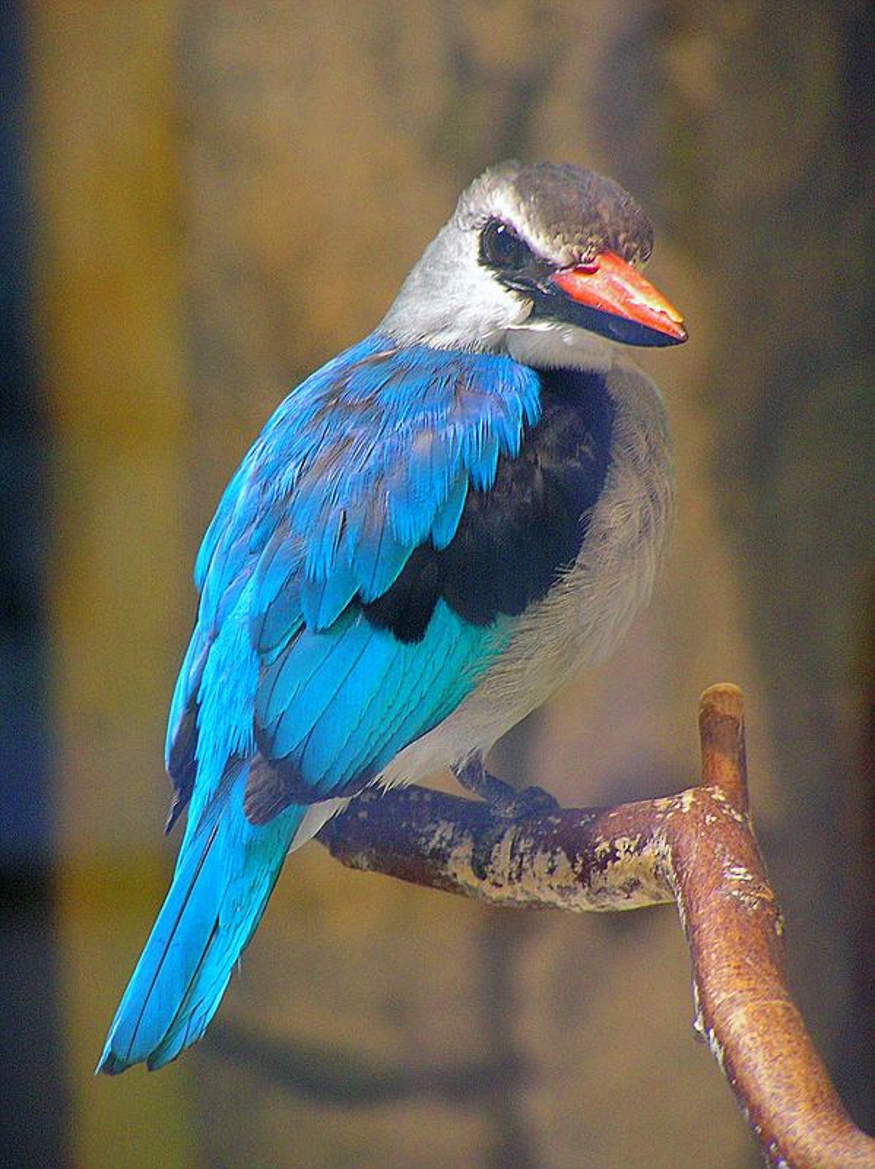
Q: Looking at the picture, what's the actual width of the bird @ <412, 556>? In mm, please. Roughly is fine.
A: 80 mm
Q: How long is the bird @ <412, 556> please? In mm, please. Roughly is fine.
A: 200 mm
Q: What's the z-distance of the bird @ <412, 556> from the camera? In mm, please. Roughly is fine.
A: 387 mm
